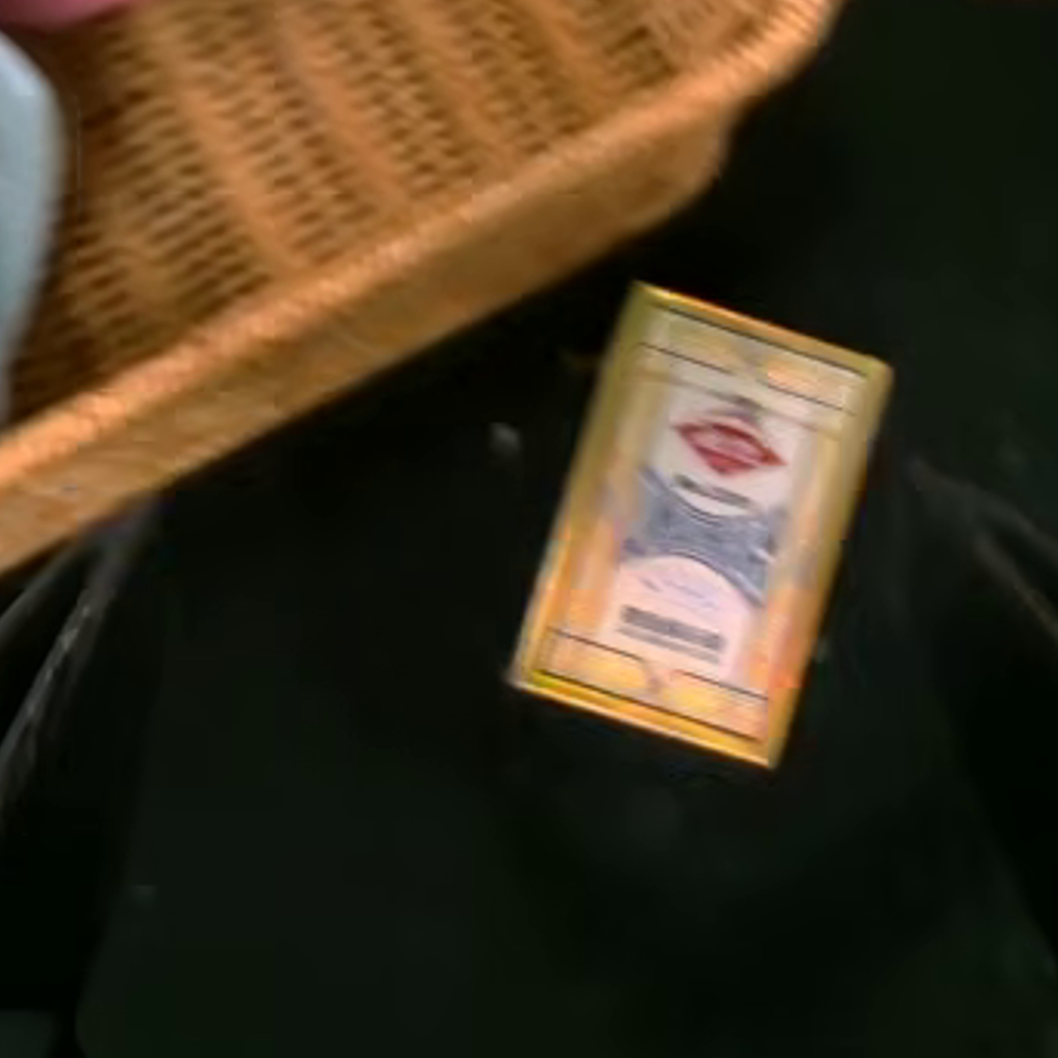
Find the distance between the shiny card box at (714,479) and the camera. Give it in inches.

~8.7 in

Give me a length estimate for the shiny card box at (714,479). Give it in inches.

~3.7 in

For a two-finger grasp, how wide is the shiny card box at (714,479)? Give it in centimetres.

~6.2 cm

